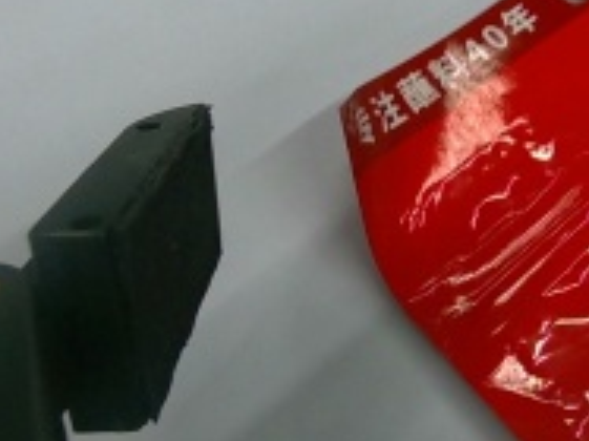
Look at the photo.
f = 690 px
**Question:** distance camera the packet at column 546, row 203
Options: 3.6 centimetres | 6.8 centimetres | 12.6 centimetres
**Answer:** 12.6 centimetres

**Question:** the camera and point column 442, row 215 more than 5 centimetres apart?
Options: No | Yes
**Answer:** Yes

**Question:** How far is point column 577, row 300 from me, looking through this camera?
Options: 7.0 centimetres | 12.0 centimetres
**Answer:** 12.0 centimetres

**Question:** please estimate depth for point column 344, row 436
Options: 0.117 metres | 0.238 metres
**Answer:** 0.117 metres

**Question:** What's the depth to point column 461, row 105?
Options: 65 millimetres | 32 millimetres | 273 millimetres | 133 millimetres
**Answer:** 133 millimetres

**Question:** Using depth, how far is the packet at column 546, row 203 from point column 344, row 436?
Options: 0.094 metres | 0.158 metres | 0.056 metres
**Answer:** 0.056 metres

